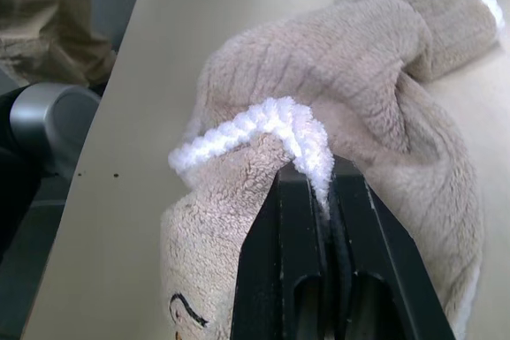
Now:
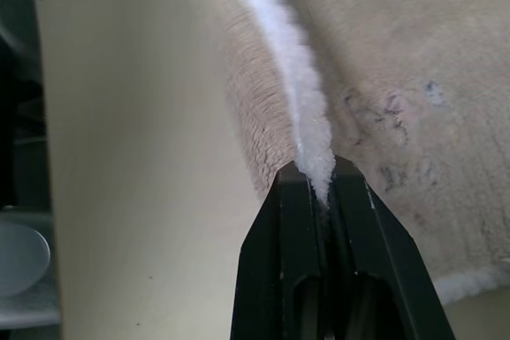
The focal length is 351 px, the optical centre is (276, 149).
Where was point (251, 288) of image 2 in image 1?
on the gripper
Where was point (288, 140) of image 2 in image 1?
moved
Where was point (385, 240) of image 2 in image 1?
on the gripper
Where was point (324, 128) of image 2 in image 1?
moved
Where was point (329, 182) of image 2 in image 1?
moved
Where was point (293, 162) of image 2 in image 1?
moved
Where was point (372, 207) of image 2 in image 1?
on the gripper
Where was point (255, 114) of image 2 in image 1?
moved
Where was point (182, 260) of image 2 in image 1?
out of view
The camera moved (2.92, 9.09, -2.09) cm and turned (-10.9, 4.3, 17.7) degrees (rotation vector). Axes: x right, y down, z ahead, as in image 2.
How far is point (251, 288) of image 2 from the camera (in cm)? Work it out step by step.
Same point in image 1: it moves with the camera, so can't triangulate
Depth ~ 5.8 cm
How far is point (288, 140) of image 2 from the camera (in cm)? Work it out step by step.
Same point in image 1: it moved, so can't triangulate
Depth ~ 9.0 cm
